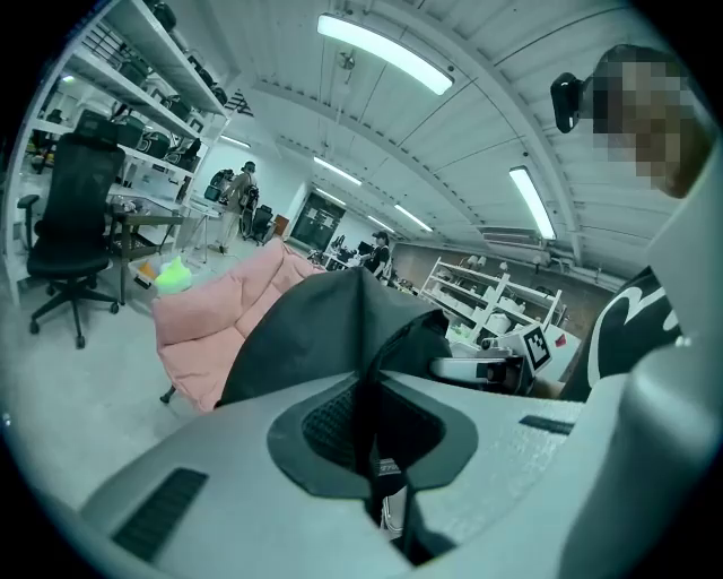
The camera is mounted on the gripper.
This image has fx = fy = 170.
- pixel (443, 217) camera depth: 3.96 metres
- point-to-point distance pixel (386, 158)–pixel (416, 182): 0.78 metres
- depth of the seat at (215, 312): 0.58 metres
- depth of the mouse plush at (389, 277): can't see any mouse plush
